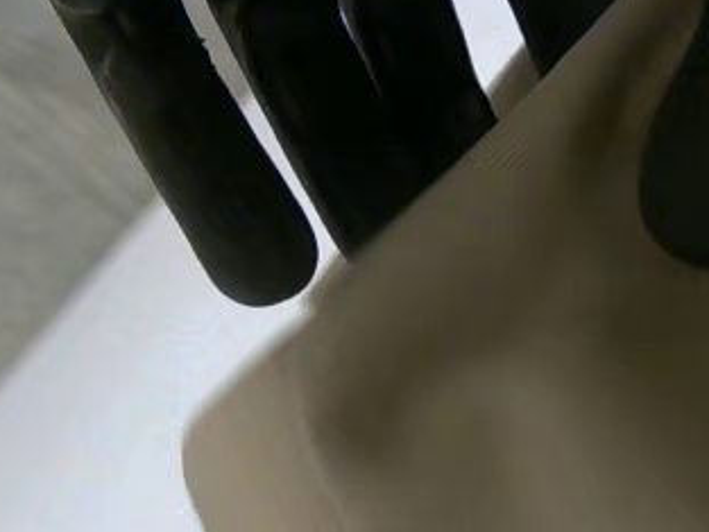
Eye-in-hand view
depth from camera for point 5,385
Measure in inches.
Roughly 22.5 in from the viewpoint.
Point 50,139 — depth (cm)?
Maybe 59.0 cm.
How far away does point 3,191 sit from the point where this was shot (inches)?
Estimated at 22.8 in.
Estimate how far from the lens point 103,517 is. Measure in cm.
43.2 cm or so.
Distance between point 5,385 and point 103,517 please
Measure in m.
0.172 m
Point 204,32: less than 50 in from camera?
yep
